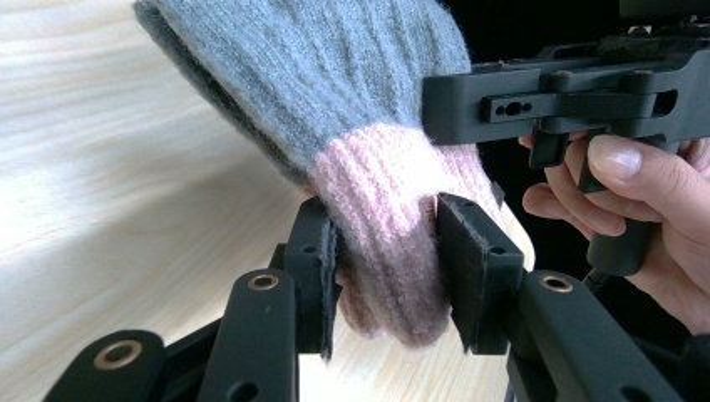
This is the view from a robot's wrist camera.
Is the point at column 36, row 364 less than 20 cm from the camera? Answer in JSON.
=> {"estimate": true}
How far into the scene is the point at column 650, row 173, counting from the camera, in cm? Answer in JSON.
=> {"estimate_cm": 13}
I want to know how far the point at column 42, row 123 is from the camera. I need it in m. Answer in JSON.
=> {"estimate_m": 0.15}
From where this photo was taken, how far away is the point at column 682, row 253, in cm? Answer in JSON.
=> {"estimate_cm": 17}
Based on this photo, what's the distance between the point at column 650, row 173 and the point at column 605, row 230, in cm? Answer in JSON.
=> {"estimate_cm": 6}
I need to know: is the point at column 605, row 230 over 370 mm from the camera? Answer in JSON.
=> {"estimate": false}
